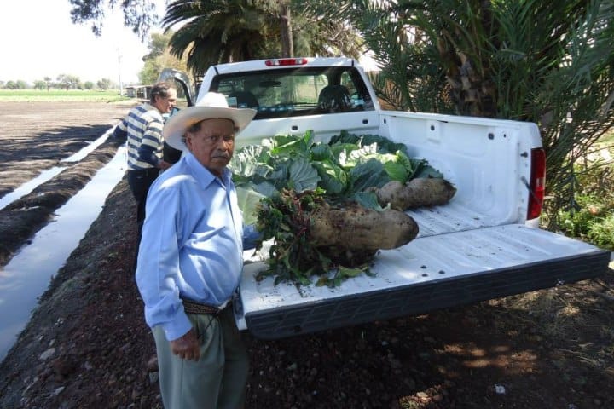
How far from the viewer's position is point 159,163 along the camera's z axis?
199 inches

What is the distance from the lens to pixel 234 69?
4848 millimetres

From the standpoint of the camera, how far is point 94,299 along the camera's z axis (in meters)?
4.72

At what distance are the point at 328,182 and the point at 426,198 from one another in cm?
78

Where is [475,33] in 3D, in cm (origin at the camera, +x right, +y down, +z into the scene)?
(179, -182, 491)

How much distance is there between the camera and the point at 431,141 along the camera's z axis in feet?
13.2

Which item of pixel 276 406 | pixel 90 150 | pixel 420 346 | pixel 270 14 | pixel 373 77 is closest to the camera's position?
pixel 276 406

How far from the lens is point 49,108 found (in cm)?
4941

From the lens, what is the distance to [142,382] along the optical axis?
3303 millimetres

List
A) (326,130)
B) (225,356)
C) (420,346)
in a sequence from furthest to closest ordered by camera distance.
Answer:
(326,130) > (420,346) > (225,356)

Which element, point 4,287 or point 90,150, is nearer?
point 4,287

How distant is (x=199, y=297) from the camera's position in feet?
6.77

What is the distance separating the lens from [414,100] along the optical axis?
6.54 m

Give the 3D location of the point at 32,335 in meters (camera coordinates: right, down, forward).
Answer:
(-2.58, 1.23, 4.35)

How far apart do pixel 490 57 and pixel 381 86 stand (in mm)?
2046

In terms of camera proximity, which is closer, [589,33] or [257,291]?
[257,291]

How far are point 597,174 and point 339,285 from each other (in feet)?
13.0

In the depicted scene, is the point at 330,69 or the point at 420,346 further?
the point at 330,69

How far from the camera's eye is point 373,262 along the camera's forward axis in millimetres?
2717

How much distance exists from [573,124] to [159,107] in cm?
422

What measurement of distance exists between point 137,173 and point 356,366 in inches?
127

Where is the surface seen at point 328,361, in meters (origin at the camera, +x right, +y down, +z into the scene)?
(0.16, 1.16, 3.41)

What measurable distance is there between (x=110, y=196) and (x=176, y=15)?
7394 mm
